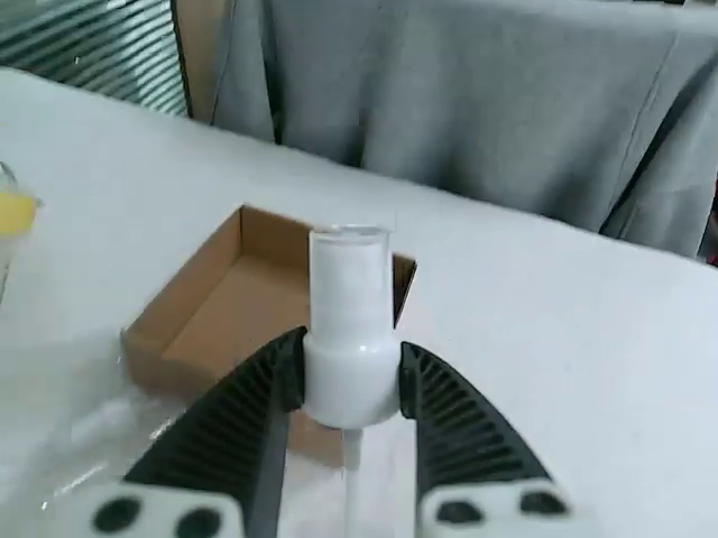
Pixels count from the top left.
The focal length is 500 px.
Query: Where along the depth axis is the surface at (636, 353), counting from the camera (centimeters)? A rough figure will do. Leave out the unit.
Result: 44
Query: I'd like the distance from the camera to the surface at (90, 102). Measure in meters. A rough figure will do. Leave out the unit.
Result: 0.58
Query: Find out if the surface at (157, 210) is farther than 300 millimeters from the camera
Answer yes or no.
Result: Yes
